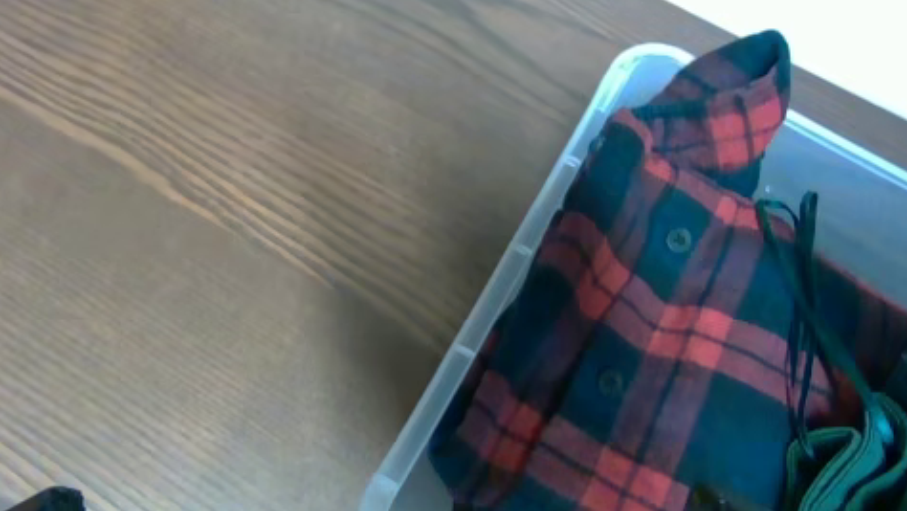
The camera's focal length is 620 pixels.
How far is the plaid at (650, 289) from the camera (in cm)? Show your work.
Actual size ≈ 11.4 cm
Edges: (547, 232), (785, 363)
Apparent size = sqrt((785 - 547)^2 + (363 - 232)^2) = 272 px
Depth = focal length * actual size / apparent size = 620 * 11.4 / 272 = 26.0 cm
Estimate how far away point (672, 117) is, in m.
0.272
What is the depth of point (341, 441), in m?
0.350
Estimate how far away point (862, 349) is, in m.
0.257
